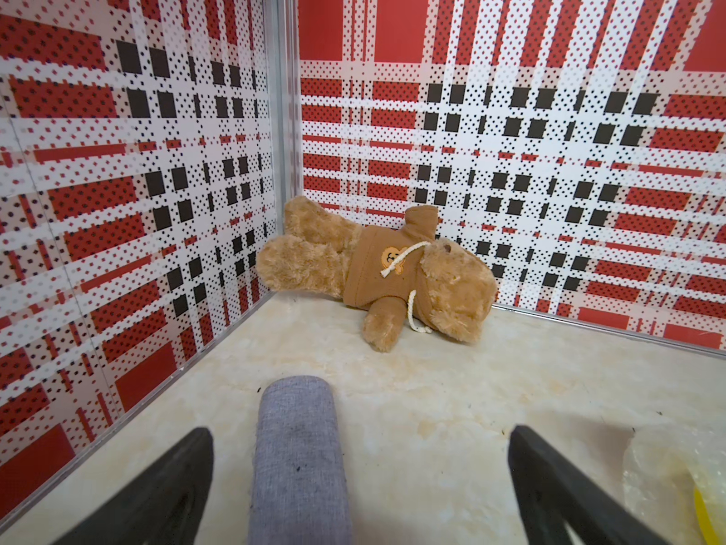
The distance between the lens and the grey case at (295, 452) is 0.216 metres.
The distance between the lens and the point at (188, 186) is 0.342 metres.
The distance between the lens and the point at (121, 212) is 0.278 metres.
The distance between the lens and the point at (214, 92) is 0.352 metres.
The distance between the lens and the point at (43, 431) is 0.251 metres.
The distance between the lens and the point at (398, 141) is 0.462 metres.
